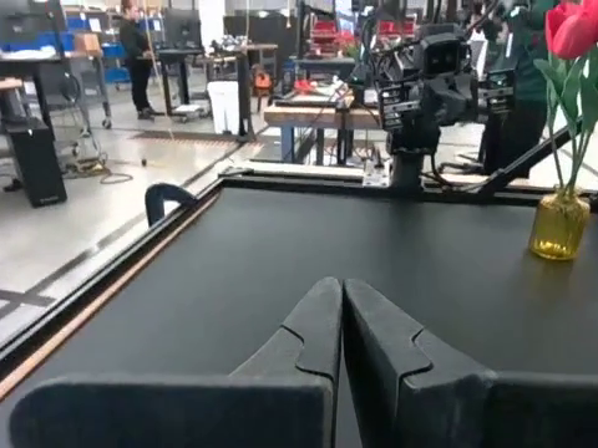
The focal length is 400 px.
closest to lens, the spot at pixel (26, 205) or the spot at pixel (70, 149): The spot at pixel (26, 205)
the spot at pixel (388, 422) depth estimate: 0.07 m
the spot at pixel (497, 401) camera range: 0.03 m
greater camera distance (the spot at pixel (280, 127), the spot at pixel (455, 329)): The spot at pixel (280, 127)
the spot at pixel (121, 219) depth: 2.94 m
